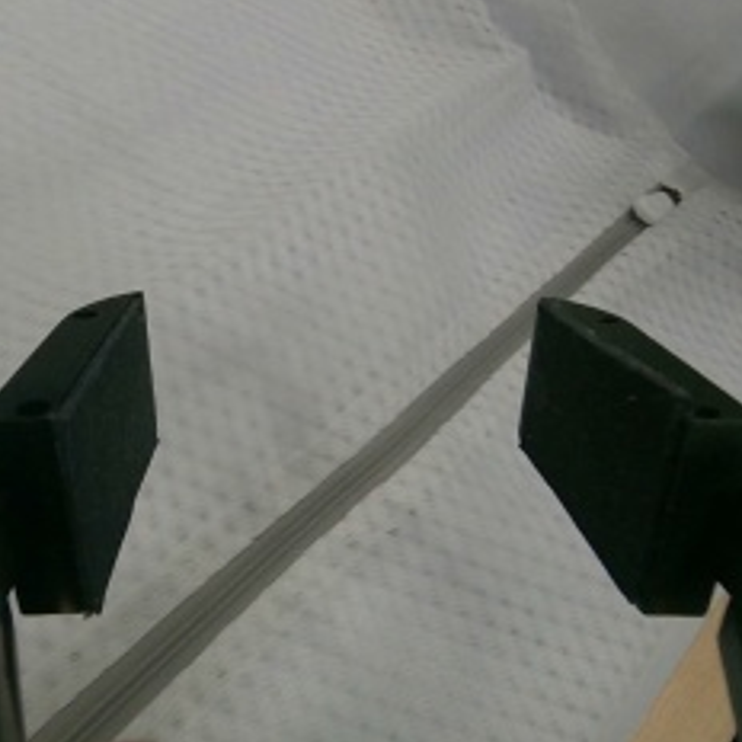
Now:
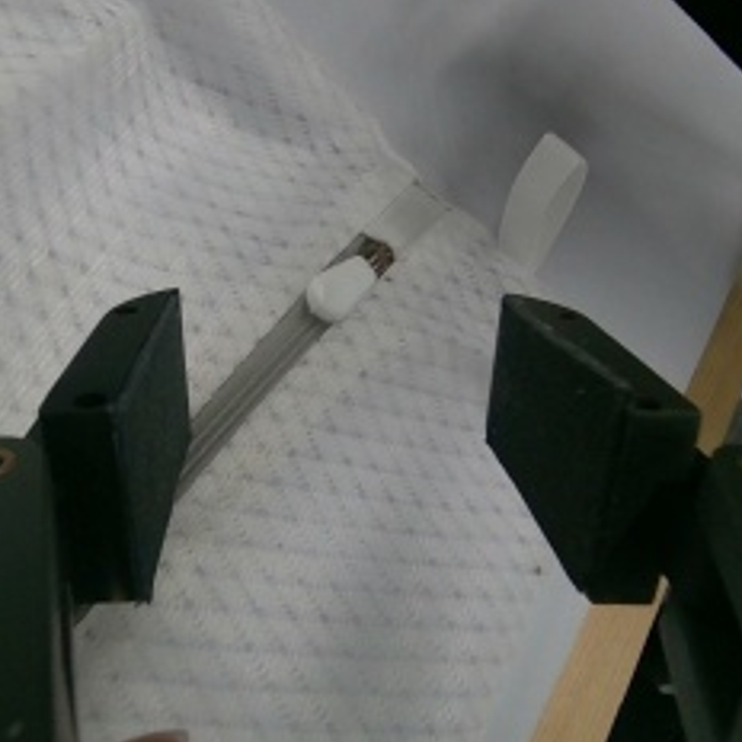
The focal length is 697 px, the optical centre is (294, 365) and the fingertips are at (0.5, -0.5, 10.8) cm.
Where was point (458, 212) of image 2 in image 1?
[720, 182]
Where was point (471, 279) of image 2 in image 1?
[736, 214]
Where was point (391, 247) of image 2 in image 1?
[680, 192]
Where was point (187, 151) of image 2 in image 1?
[548, 132]
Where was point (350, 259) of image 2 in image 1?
[658, 192]
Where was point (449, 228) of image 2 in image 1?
[715, 189]
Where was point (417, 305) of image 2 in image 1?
[700, 225]
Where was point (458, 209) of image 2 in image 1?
[719, 181]
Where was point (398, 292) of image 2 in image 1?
[687, 216]
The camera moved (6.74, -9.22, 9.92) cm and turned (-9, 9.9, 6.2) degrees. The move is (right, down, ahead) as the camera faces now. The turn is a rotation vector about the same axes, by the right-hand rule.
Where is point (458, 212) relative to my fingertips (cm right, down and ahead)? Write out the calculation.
In image 1: (720, 182)
Lens distortion: small
With the camera's turn undone = (720, 182) rotated by (9, -9.9, -6.2) degrees = (561, 42)
Shift in y = 42 - 212 = -170 px
Pixels from centre = 42 - 365 = -323 px
Depth = (focal length * move down - pixels from centre * move ahead) / shift = (697 * (-9.22) - (-323) * 9.92) / (-170) = (-6426.34 - (-3204.16)) / (-170) = -3222.18 / (-170) = 19.0 cm
Right of the camera = (x - centre x) * depth / focal length = (458 - 294) * 19.0 / 697 = 4.5 cm
Down from the camera = (y - centre y) * depth / focal length = (212 - 365) * 19.0 / 697 = -4.2 cm
Offset = (right, down, depth) - fingertips = (4.5, -4.2, 19.0) - (0.5, -0.5, 10.8) = (4.0, -3.7, 8.2) cm
If I closed now, would that point be between the fingertips? no
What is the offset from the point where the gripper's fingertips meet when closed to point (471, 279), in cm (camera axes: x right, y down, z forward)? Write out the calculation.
In image 1: (736, 214)
Lens distortion: small
With the camera's turn undone = (736, 214) rotated by (9, -9.9, -6.2) degrees = (576, 73)
Shift in y = 73 - 279 = -206 px
Pixels from centre = 73 - 365 = -292 px
Depth = (focal length * move down - pixels from centre * move ahead) / shift = (697 * (-9.22) - (-292) * 9.92) / (-206) = (-6426.34 - (-2896.64)) / (-206) = -3529.7 / (-206) = 17.1 cm
Right of the camera = (x - centre x) * depth / focal length = (471 - 294) * 17.1 / 697 = 4.3 cm
Down from the camera = (y - centre y) * depth / focal length = (279 - 365) * 17.1 / 697 = -2.1 cm
Offset = (right, down, depth) - fingertips = (4.3, -2.1, 17.1) - (0.5, -0.5, 10.8) = (3.8, -1.6, 6.3) cm
If I closed now, would that point be between the fingertips? no
